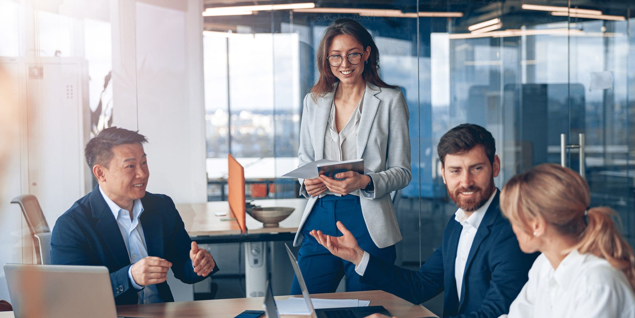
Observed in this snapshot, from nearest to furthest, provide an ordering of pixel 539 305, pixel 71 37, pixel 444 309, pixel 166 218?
1. pixel 539 305
2. pixel 444 309
3. pixel 166 218
4. pixel 71 37

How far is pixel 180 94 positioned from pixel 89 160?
1.32 m

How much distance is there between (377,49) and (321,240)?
105cm

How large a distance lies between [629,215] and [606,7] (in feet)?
5.37

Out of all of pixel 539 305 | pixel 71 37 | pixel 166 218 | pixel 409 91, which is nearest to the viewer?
pixel 539 305

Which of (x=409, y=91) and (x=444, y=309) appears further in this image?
(x=409, y=91)

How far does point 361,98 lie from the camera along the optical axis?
85.9 inches

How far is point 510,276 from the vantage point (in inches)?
53.6

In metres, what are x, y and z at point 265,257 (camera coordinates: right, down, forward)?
(-0.31, 0.59, 2.99)

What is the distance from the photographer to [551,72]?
3.76 meters

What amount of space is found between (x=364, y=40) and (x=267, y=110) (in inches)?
59.3

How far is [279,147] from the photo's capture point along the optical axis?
360 centimetres

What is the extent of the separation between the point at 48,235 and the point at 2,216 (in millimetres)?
1323

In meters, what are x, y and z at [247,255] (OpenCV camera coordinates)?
(-0.42, 0.57, 2.98)

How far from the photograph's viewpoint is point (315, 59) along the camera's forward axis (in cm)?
352

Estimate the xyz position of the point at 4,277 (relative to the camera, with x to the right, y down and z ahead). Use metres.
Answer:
(-1.93, 0.73, 3.07)

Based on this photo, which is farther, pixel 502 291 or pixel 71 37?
pixel 71 37

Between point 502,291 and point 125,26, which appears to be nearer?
point 502,291

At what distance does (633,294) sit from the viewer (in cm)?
98

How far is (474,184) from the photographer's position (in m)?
1.55

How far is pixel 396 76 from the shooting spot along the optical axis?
12.1 ft

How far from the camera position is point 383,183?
6.61ft

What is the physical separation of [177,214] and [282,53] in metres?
1.78
